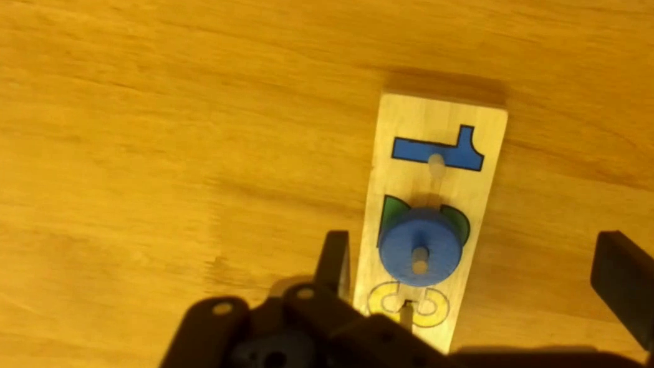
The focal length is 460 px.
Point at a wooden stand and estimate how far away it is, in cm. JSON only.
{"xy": [467, 187], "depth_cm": 20.2}
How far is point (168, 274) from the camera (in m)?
0.241
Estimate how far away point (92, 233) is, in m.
0.233
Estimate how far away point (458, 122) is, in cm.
18.9
